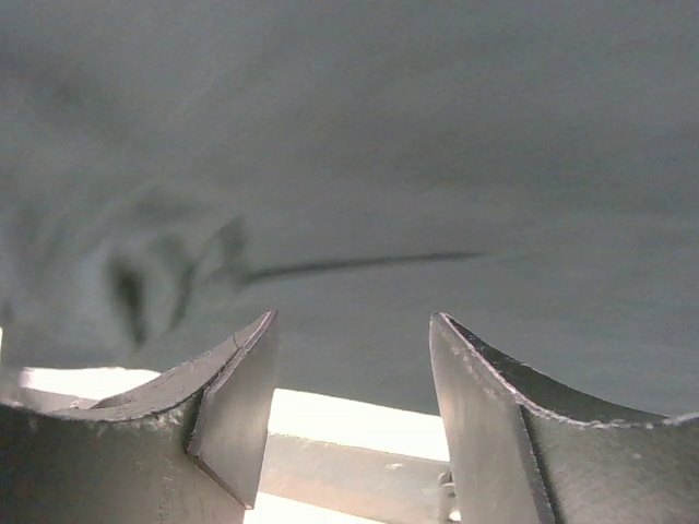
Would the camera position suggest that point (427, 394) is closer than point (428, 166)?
No

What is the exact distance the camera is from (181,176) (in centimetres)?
22.8

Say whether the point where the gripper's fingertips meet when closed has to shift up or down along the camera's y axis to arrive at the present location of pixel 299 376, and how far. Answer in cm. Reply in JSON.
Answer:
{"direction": "down", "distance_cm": 5.7}

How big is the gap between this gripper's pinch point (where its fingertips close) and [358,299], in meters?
0.096

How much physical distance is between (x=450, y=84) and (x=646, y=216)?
0.100 metres

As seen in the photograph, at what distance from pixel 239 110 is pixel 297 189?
45mm

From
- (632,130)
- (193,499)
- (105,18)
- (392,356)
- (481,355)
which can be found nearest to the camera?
(193,499)

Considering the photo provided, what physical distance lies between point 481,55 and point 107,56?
0.170m

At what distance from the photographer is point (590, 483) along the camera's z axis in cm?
5.3

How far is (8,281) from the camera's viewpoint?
1.054 feet

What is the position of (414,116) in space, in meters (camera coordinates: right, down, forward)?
(0.024, -0.065, 0.181)

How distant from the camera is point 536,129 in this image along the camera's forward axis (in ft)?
0.565

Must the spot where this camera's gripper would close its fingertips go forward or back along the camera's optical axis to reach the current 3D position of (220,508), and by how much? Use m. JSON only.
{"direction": "back", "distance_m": 0.064}

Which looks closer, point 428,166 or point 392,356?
point 428,166

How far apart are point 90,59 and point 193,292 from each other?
0.137 meters

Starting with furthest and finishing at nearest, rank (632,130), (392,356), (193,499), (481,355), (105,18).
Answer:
1. (392,356)
2. (105,18)
3. (632,130)
4. (481,355)
5. (193,499)

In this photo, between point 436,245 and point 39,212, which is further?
point 39,212

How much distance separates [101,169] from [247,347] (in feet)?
0.629

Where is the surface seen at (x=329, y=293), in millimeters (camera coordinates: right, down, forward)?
(-17, 14, 248)

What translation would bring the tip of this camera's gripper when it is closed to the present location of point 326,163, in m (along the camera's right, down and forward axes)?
(-0.014, -0.068, 0.054)

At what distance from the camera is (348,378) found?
28.9cm

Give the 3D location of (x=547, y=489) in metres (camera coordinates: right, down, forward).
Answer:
(0.027, 0.031, 0.060)

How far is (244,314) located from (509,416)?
0.227 meters

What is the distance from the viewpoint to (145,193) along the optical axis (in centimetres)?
24.1

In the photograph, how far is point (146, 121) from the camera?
0.214 metres

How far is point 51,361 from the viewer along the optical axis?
0.376m

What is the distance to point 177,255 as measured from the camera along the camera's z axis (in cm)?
25.8
